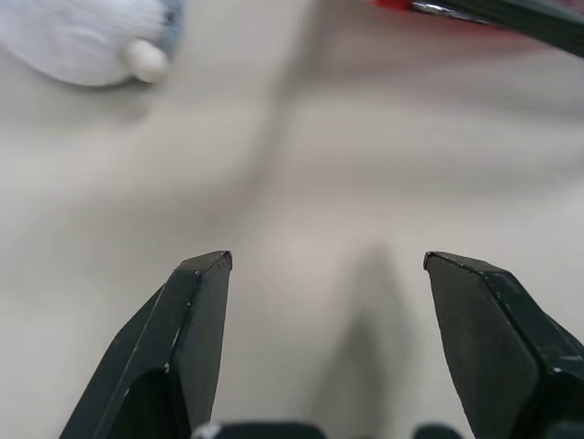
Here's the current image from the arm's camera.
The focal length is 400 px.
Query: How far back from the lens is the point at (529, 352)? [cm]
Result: 6.1
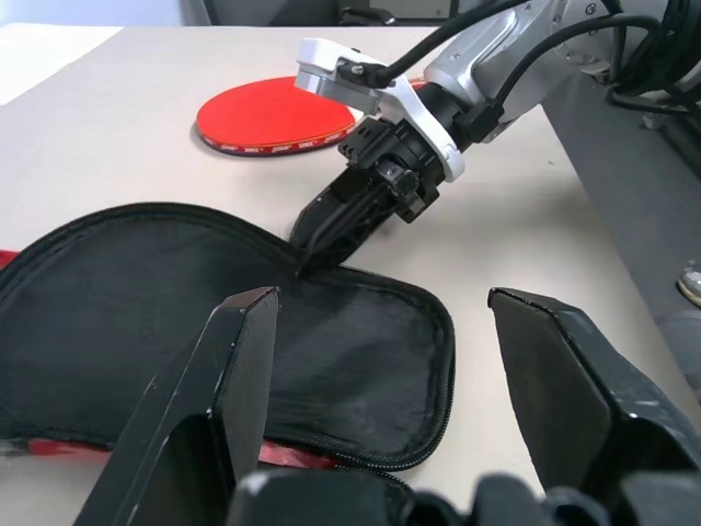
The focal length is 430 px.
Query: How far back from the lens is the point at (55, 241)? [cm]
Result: 24.8
